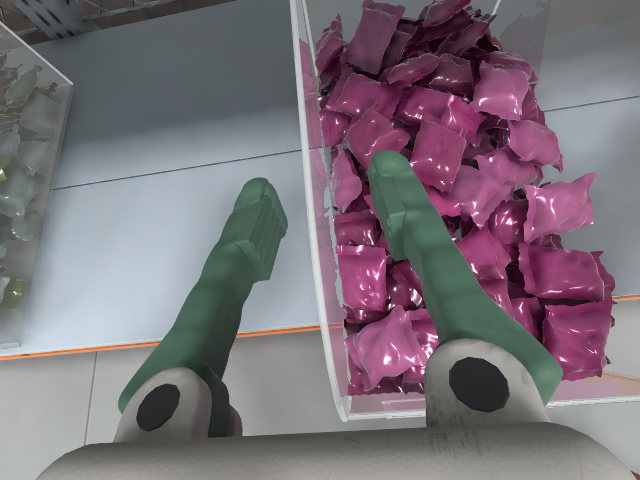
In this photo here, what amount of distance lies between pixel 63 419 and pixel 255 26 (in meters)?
0.84

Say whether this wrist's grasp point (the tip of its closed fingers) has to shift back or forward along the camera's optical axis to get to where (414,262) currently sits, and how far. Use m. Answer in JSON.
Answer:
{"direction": "back", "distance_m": 0.040}

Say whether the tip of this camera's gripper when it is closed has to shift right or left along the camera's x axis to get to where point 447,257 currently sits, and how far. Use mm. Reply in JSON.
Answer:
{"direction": "right", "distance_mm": 31}

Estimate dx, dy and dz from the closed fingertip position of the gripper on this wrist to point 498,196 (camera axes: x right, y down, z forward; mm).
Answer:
(118, -9, 66)

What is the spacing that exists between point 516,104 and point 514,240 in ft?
0.31

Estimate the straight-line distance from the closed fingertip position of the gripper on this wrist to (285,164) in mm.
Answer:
197

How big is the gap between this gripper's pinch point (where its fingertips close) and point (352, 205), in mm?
104

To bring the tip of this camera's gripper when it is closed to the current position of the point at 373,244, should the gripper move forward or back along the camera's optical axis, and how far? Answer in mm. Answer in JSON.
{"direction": "forward", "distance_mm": 78}

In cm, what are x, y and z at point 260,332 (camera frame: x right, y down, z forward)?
(-5.9, 9.2, 29.7)

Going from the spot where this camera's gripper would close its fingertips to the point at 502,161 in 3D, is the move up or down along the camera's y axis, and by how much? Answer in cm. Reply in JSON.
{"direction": "up", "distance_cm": 3.5}

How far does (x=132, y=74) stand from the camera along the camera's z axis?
388 millimetres

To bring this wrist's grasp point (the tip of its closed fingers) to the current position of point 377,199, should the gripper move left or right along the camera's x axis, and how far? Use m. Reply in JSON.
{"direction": "right", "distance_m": 0.021}

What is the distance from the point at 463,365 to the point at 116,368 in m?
0.80

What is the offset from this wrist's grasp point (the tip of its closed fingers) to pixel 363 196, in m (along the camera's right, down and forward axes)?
(0.029, -0.011, 0.076)

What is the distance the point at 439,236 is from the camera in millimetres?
85

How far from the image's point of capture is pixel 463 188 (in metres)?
0.20

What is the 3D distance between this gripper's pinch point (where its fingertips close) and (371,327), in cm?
10.3

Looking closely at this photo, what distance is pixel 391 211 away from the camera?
9.6cm

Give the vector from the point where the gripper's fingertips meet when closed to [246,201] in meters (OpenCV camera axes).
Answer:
(-0.033, 0.004, -0.011)

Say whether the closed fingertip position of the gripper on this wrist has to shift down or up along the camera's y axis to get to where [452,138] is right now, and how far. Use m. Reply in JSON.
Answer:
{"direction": "up", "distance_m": 0.050}
